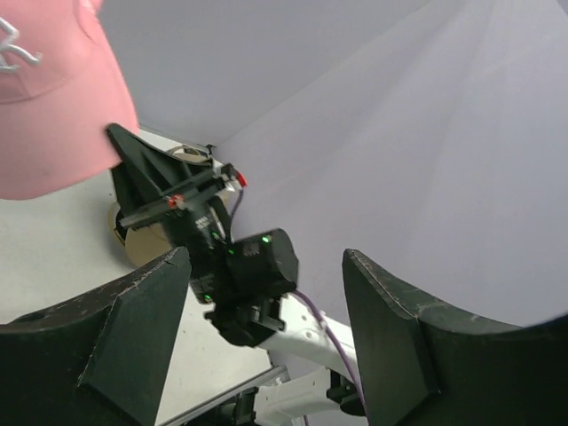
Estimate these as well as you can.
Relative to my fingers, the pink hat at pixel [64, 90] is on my left.
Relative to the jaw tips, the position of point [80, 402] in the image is lower.
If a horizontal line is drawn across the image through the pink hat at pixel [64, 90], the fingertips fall below it.
